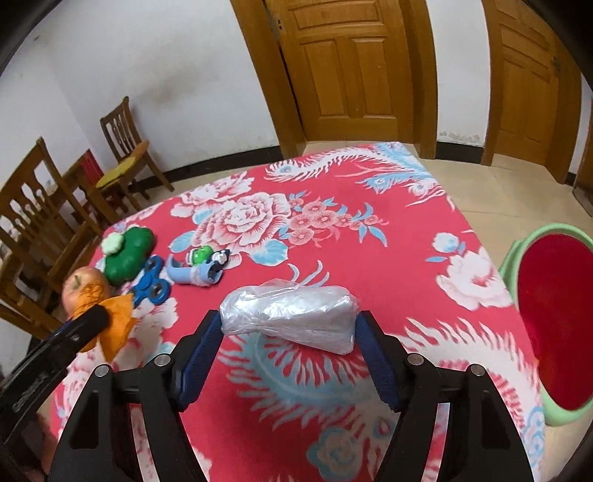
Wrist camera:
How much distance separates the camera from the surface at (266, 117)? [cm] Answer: About 121.8cm.
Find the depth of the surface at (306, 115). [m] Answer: About 1.387m.
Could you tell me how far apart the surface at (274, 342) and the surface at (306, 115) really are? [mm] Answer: About 1607mm.
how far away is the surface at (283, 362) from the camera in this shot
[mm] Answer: About 140mm.
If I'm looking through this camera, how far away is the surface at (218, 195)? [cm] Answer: About 29.8cm.
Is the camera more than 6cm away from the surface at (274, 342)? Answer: Yes.
